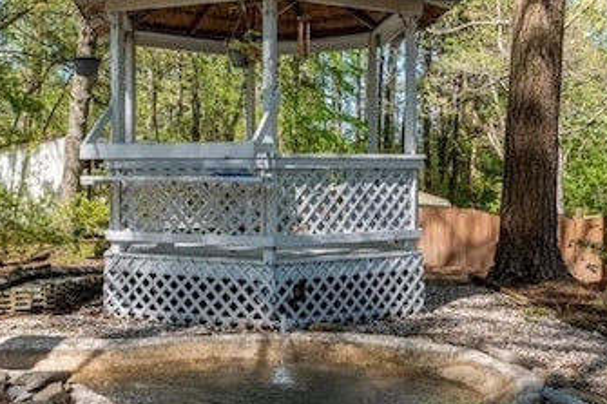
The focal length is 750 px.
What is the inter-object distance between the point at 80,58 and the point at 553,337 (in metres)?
5.78

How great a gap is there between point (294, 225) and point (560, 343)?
2.63m

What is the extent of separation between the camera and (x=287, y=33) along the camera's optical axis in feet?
34.0

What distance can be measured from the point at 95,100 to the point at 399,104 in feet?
38.6

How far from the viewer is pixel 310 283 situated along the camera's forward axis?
22.9ft

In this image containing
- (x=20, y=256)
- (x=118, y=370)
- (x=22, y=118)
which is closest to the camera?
(x=118, y=370)

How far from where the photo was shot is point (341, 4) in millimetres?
7183

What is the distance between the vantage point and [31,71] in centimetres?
2468

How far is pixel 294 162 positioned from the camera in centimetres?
682

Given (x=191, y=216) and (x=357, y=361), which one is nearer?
(x=357, y=361)

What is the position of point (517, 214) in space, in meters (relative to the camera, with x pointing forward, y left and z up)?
(8.89, -2.43, -0.14)

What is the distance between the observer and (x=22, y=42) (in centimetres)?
2237

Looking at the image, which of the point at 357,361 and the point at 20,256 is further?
the point at 20,256

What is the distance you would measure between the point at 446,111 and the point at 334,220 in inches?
697

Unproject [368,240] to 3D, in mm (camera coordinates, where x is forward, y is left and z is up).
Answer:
(7211, -607, -360)

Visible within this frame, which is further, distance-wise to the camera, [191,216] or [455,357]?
[191,216]

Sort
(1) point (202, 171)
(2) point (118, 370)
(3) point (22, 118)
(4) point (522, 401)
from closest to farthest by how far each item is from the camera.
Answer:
(4) point (522, 401) < (2) point (118, 370) < (1) point (202, 171) < (3) point (22, 118)

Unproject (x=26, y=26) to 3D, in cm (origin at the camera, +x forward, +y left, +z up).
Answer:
(2203, 836, 530)

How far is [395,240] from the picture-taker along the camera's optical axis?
754cm

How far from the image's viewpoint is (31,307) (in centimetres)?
687

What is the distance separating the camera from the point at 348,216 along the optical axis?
7.26m

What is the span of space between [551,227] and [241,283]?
403 cm

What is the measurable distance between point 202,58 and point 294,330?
1790 cm
